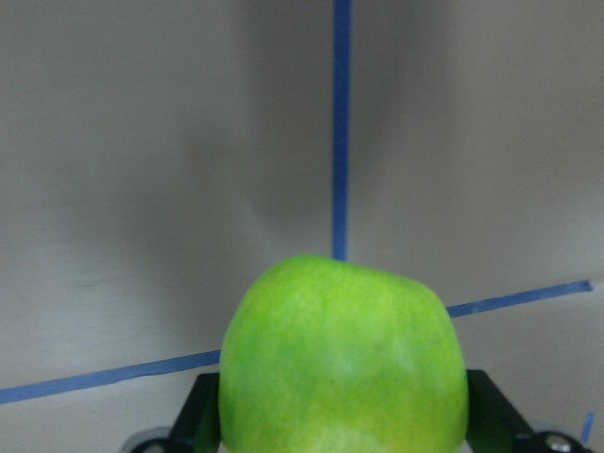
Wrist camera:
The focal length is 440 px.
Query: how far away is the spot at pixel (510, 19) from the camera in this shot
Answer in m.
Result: Approx. 0.258 meters.
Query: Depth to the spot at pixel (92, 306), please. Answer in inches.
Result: Approx. 9.8 inches.
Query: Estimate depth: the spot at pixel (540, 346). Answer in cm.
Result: Approx. 35.1 centimeters.
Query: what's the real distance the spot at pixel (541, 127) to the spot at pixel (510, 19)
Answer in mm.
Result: Approx. 72 millimeters.
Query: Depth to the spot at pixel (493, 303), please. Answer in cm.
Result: Approx. 32.3 centimeters.
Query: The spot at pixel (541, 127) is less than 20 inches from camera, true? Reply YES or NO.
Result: YES.
